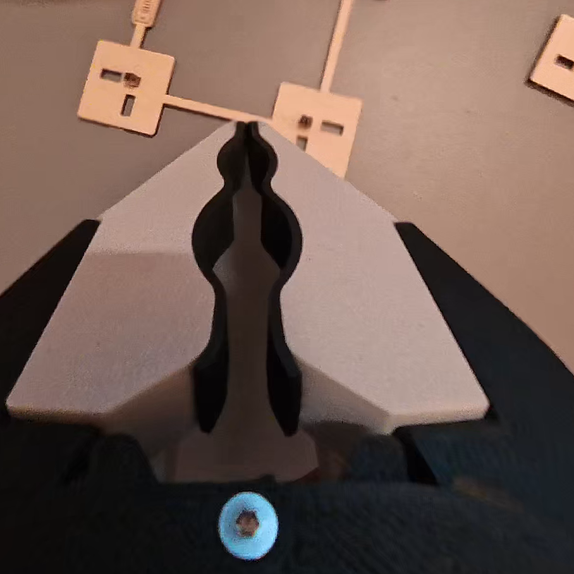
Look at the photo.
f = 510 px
What distance is point [442, 79] from the camera at? About 14.7 cm.
Is distance camera to point [542, 404] smaller than 10 cm? Yes or no? Yes.
Q: distance between point [542, 404] and point [442, 79]? About 10.9 cm.
How big is the depth gap between point [424, 36] and point [448, 404]? About 7.3 cm.
Tell me how far it is between point [320, 241] and point [424, 36]. About 9.4 cm.
